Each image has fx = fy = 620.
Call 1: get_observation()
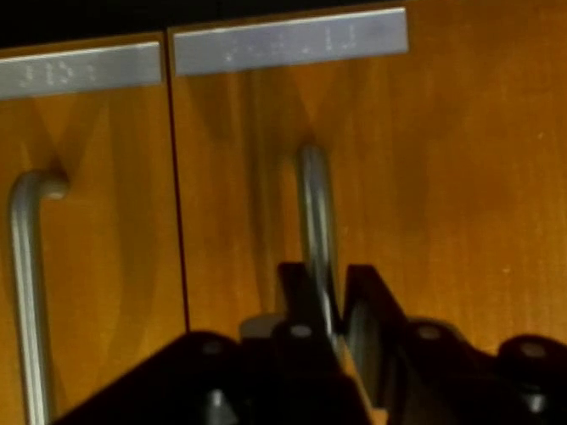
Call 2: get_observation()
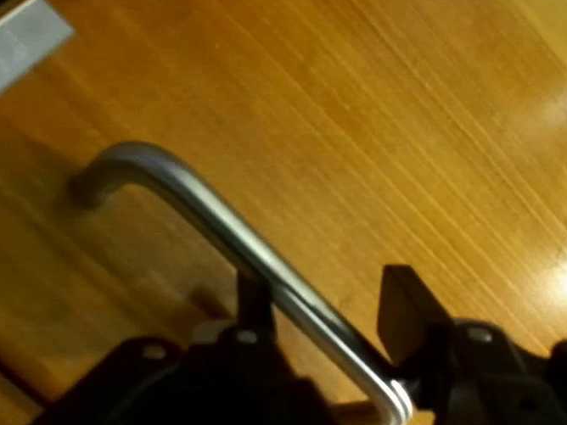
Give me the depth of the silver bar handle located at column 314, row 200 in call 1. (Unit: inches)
6.9 inches

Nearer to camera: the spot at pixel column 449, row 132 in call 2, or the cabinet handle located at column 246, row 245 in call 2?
the cabinet handle located at column 246, row 245 in call 2

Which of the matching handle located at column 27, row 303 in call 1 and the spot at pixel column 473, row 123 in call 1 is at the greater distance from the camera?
the spot at pixel column 473, row 123 in call 1

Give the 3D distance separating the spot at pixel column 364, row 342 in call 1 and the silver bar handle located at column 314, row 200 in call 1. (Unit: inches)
1.7 inches

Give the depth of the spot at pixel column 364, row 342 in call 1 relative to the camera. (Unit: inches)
5.9 inches

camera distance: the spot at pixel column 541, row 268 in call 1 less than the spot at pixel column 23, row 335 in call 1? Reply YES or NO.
NO

